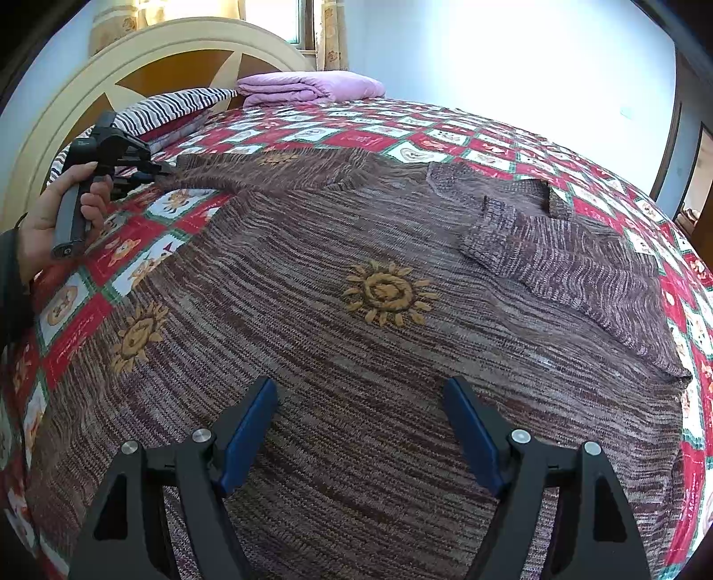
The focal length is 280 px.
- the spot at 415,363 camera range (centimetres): 12.4
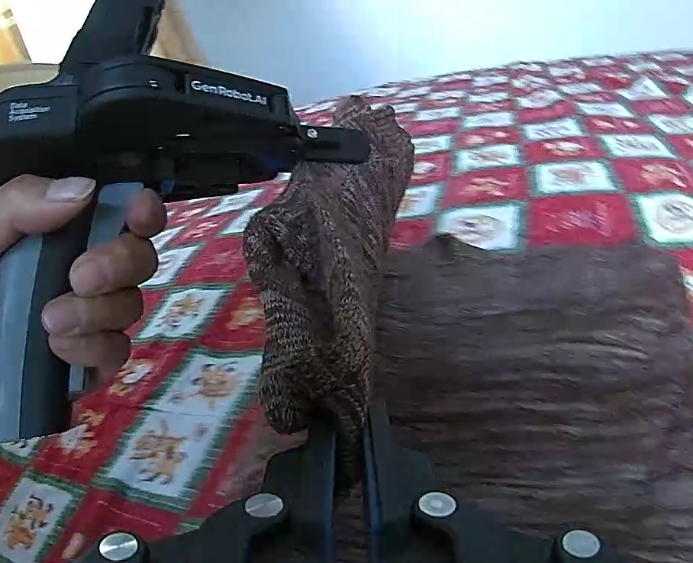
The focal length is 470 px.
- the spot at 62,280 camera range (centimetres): 15.1
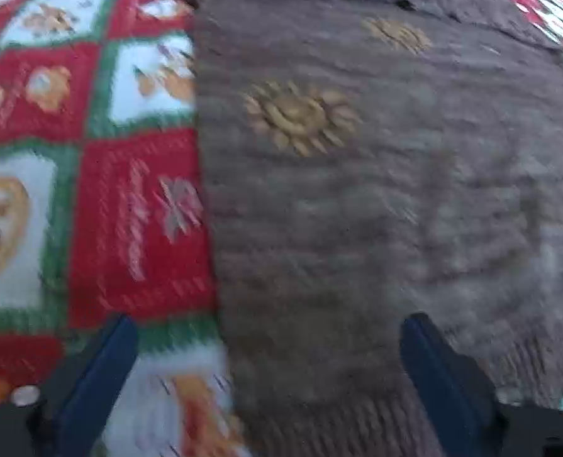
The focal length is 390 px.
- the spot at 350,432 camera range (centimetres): 11.2
